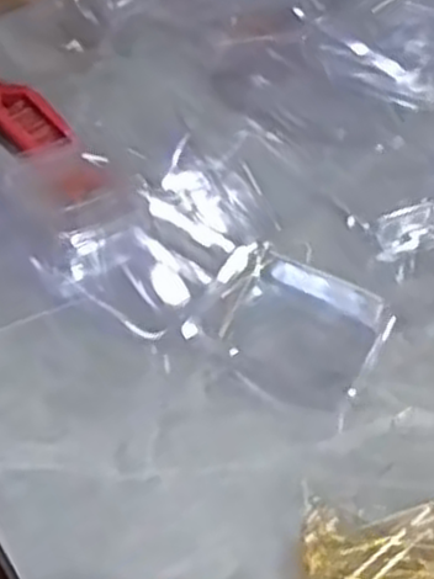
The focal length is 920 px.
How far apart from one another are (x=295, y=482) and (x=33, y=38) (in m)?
0.353

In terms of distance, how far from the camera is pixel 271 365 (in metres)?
0.452

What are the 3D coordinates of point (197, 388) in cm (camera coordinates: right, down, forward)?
(-0.9, 4.7, 44.7)

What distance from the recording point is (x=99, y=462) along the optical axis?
427 millimetres

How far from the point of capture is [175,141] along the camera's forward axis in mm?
538

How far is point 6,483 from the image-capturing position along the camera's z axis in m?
0.417

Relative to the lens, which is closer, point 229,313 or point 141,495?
point 141,495

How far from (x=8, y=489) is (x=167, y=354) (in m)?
0.098

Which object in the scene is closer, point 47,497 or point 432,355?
point 47,497

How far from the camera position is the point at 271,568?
0.396 m

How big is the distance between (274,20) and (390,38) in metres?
0.074

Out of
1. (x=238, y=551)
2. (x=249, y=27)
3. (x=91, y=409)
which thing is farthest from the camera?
(x=249, y=27)

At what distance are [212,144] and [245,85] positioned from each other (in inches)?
2.03

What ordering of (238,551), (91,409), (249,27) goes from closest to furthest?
1. (238,551)
2. (91,409)
3. (249,27)

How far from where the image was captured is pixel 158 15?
0.578 meters

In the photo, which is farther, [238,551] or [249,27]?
[249,27]

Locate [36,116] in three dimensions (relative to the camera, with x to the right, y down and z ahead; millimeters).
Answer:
(-111, -106, 552)

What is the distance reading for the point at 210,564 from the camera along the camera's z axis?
0.400 metres

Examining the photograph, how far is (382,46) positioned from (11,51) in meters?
0.251

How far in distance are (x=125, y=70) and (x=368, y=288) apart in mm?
220

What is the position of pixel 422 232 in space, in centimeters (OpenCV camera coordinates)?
(11.0, -3.1, 49.2)

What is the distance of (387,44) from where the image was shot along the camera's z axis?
52.2cm

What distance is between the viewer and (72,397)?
0.450 meters
